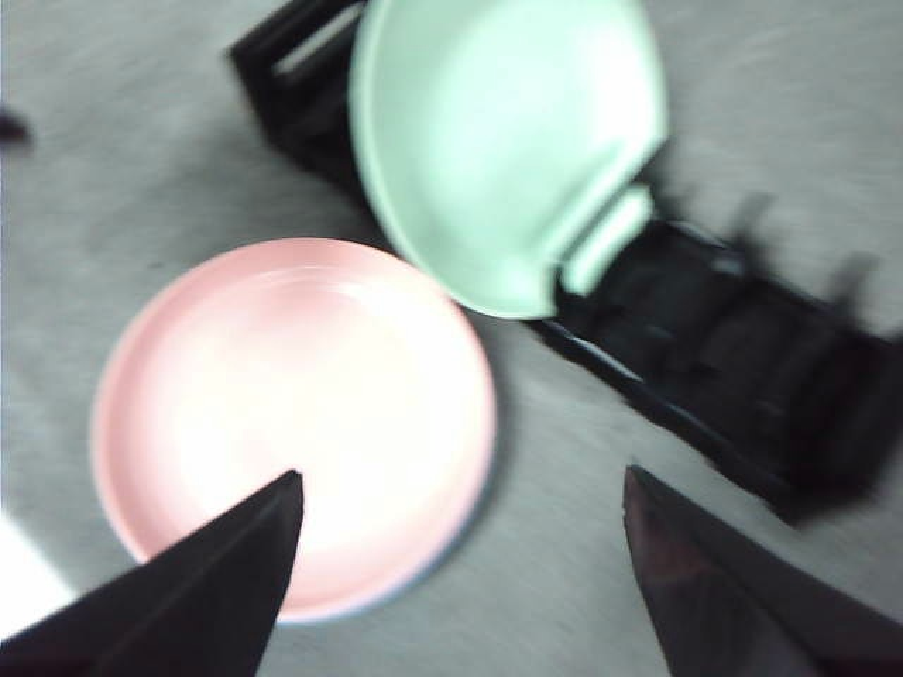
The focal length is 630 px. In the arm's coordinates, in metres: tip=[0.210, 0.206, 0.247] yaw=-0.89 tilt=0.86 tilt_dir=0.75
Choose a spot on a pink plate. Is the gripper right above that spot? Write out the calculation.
Pink plate: pixel (312, 356)
Where the gripper would land: (495, 605)
Offset right in the image ≈ -0.102 m
Offset up in the image ≈ 0.130 m
Image right, in the arm's axes = (cos(yaw), sin(yaw)) = (cos(-0.89), sin(-0.89)) = (0.629, -0.777)
Image up, in the arm's axes = (-sin(yaw), cos(yaw)) = (0.777, 0.629)
Move = offset right × image right + offset up × image up = -0.102 × (0.629, -0.777) + 0.130 × (0.777, 0.629) = (0.037, 0.161) m
Goal = tip + move = (0.210, 0.206) + (0.037, 0.161) = (0.247, 0.367) m
Distance to move = √(0.037² + 0.161²) = 0.165 m
Lined up (within 0.02 m)? 0.165 ≥ 0.02, so no
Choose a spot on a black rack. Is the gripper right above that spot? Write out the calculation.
Black rack: pixel (764, 373)
Where the gripper would land: (495, 605)
Offset right in the image ≈ 0.152 m
Offset up in the image ≈ 0.119 m
Image right, in the arm's axes = (cos(yaw), sin(yaw)) = (cos(-0.89), sin(-0.89)) = (0.629, -0.777)
Image up, in the arm's axes = (-sin(yaw), cos(yaw)) = (0.777, 0.629)
Move = offset right × image right + offset up × image up = 0.152 × (0.629, -0.777) + 0.119 × (0.777, 0.629) = (0.188, -0.043) m
Goal = tip + move = (0.210, 0.206) + (0.188, -0.043) = (0.398, 0.163) m
Distance to move = √(0.188² + (-0.043)²) = 0.193 m
Lined up (within 0.02 m)? 0.193 ≥ 0.02, so no
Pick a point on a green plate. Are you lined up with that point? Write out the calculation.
Green plate: pixel (510, 119)
Where the gripper would land: (495, 605)
Offset right in the image ≈ 0.015 m
Offset up in the image ≈ 0.236 m
Image right, in the arm's axes = (cos(yaw), sin(yaw)) = (cos(-0.89), sin(-0.89)) = (0.629, -0.777)
Image up, in the arm's axes = (-sin(yaw), cos(yaw)) = (0.777, 0.629)
Move = offset right × image right + offset up × image up = 0.015 × (0.629, -0.777) + 0.236 × (0.777, 0.629) = (0.193, 0.137) m
Goal = tip + move = (0.210, 0.206) + (0.193, 0.137) = (0.403, 0.343) m
Distance to move = √(0.193² + 0.137²) = 0.237 m
Lined up (within 0.02 m)? 0.237 ≥ 0.02, so no
